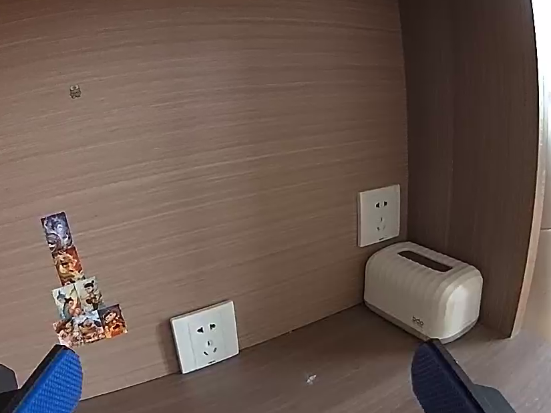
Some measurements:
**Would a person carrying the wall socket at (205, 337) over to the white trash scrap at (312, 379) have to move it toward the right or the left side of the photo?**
Right

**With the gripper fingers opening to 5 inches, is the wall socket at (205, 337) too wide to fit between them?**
No

